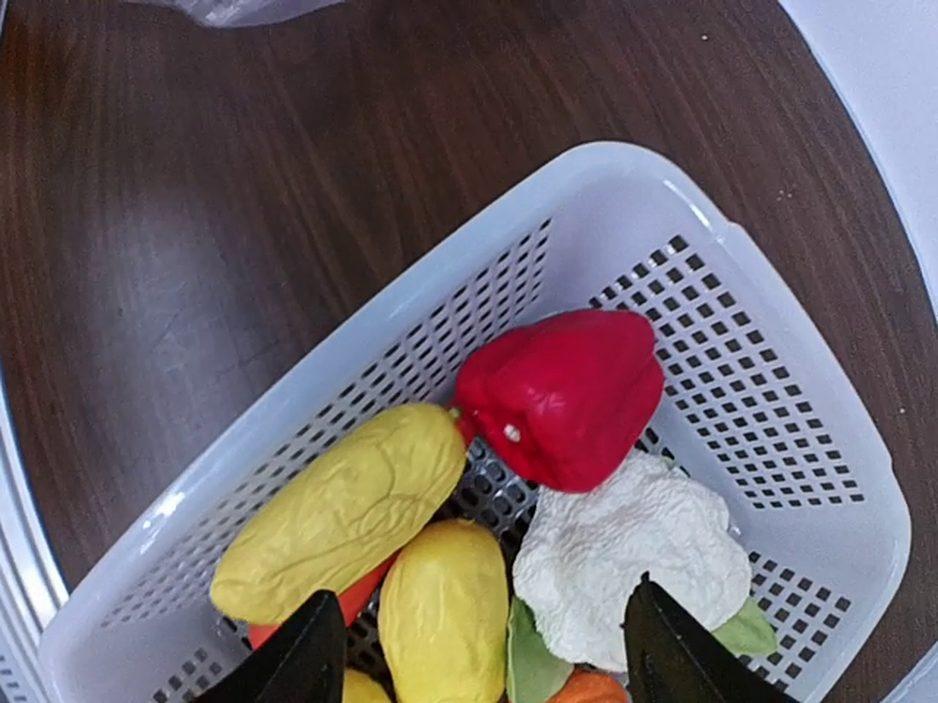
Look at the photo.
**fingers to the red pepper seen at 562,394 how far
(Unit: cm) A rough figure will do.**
10

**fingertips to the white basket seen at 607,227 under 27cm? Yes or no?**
yes

